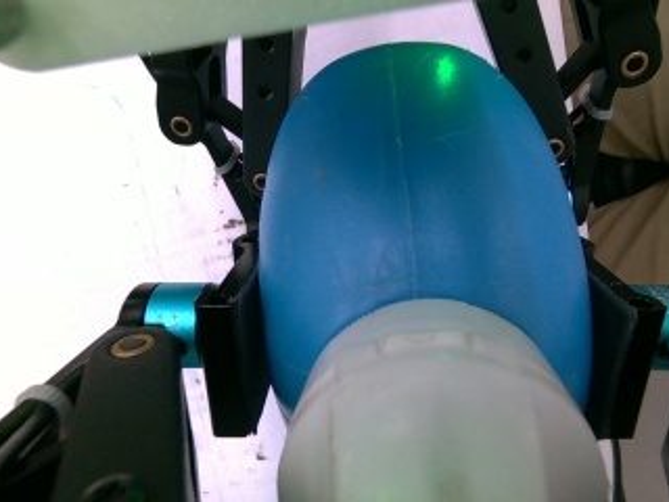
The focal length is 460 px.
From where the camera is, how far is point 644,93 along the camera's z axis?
395 mm

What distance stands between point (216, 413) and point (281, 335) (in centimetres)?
1.9

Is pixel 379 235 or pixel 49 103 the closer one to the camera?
pixel 379 235

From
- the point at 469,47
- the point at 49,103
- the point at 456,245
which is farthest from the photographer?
the point at 49,103

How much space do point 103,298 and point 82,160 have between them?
10.4cm

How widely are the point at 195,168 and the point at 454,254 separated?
29.0cm

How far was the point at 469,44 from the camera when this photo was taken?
0.949 feet

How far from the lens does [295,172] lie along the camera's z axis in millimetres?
87

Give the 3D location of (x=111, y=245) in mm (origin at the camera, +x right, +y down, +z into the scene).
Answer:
(-165, -4, 351)

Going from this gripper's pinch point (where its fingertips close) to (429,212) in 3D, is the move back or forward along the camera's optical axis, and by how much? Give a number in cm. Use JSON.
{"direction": "back", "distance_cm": 3.7}

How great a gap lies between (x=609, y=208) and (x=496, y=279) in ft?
1.620

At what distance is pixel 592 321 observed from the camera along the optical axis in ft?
0.262

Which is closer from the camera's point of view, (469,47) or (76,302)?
(469,47)

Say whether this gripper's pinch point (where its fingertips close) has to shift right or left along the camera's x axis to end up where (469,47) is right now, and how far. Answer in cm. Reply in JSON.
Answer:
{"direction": "right", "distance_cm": 7.0}

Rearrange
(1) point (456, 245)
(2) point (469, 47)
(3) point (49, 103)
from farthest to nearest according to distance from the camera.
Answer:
(3) point (49, 103) > (2) point (469, 47) > (1) point (456, 245)

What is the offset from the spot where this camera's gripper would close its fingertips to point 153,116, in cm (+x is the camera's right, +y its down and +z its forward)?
(-14.6, -10.3, 21.9)

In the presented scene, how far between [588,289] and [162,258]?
1.040ft

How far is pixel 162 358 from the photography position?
0.070 m

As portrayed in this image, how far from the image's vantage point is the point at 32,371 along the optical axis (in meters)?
0.377

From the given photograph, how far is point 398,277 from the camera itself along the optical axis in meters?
0.073

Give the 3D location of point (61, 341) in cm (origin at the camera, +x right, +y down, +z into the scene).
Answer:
(-21.2, 7.1, 36.9)

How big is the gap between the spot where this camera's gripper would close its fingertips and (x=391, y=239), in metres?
0.039

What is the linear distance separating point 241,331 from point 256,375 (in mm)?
12

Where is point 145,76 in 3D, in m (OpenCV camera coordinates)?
(-0.132, -0.123, 0.329)

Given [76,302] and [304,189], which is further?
[76,302]

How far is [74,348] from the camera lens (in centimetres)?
36.8

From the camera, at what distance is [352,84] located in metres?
0.086
